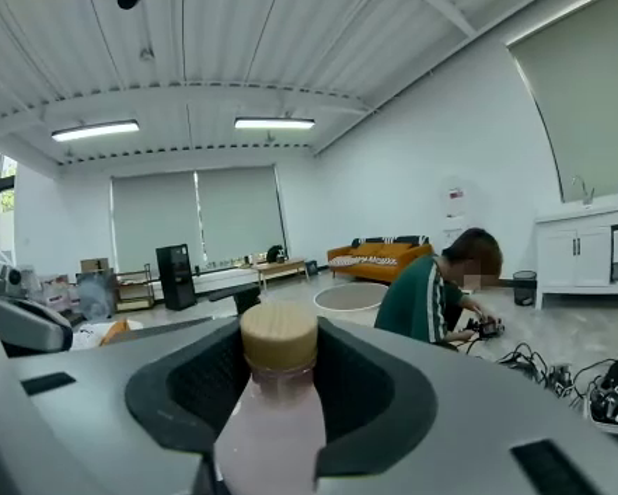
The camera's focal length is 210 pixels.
Between pixel (265, 39) and pixel (352, 89), the nearer to the camera turns out to be pixel (265, 39).
The camera is separated from pixel (163, 129) by 2.58 meters.
From the lens, pixel (152, 187) is about 3.43 meters away.
The segment joining pixel (100, 338) and pixel (198, 55) has a length of 2.86 meters.
The nearer to the camera, of pixel (198, 55) and pixel (279, 254), is pixel (198, 55).
